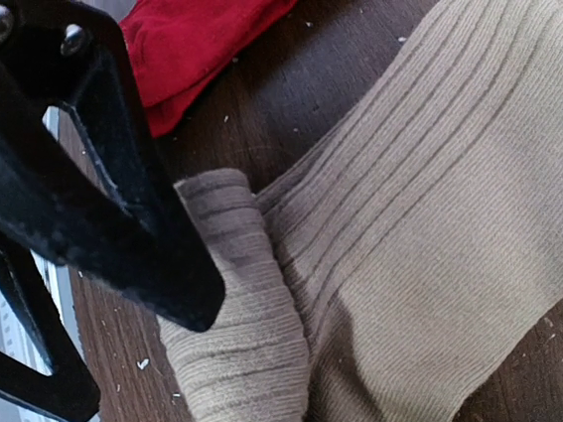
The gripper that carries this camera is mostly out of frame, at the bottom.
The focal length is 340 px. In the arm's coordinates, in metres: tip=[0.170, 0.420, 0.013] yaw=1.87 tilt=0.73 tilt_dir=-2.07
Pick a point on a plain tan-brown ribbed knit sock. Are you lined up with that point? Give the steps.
Plain tan-brown ribbed knit sock: at (394, 265)
Going straight down, the gripper lands at: (255, 417)
Offset right in the image ≈ 0.040 m
Offset up in the image ≈ 0.045 m
Image right, in the arm's axes = (cos(yaw), sin(yaw)) = (cos(1.87), sin(1.87)) = (-0.295, 0.956)
Image up, in the arm's axes = (-sin(yaw), cos(yaw)) = (-0.956, -0.295)
Move = offset right * image right + offset up * image up = 0.040 * (-0.295, 0.956) + 0.045 * (-0.956, -0.295) = (-0.055, 0.025) m
Goal = tip + move = (0.170, 0.420) + (-0.055, 0.025) = (0.115, 0.445) m
Length of the move = sqrt((-0.055)^2 + 0.025^2) = 0.060 m
Lined up (within 0.02 m)? 0.060 >= 0.02, so no
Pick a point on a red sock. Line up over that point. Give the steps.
Red sock: at (182, 42)
Going straight down, the gripper lands at: (255, 417)
Offset right in the image ≈ -0.024 m
Offset up in the image ≈ 0.130 m
Image right, in the arm's axes = (cos(yaw), sin(yaw)) = (cos(1.87), sin(1.87)) = (-0.295, 0.956)
Image up, in the arm's axes = (-sin(yaw), cos(yaw)) = (-0.956, -0.295)
Move = offset right * image right + offset up * image up = -0.024 * (-0.295, 0.956) + 0.130 * (-0.956, -0.295) = (-0.117, -0.061) m
Goal = tip + move = (0.170, 0.420) + (-0.117, -0.061) = (0.053, 0.359) m
Length of the move = sqrt((-0.117)^2 + (-0.061)^2) = 0.132 m
Already lined up (within 0.02 m)? 0.132 >= 0.02, so no
